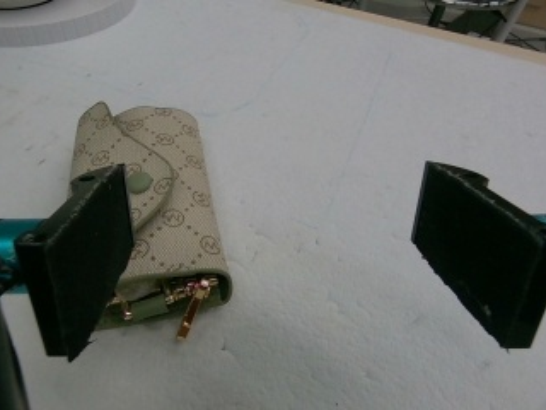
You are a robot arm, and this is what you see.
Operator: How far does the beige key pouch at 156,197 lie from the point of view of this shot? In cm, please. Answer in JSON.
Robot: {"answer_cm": 13.9}
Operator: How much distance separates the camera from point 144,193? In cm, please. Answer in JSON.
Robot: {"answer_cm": 14.1}
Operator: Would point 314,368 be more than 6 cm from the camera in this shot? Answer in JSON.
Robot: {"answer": true}
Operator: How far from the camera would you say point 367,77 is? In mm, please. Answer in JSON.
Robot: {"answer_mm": 278}
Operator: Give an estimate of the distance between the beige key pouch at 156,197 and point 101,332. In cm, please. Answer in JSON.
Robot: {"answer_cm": 5.4}
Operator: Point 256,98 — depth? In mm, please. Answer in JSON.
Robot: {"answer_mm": 246}
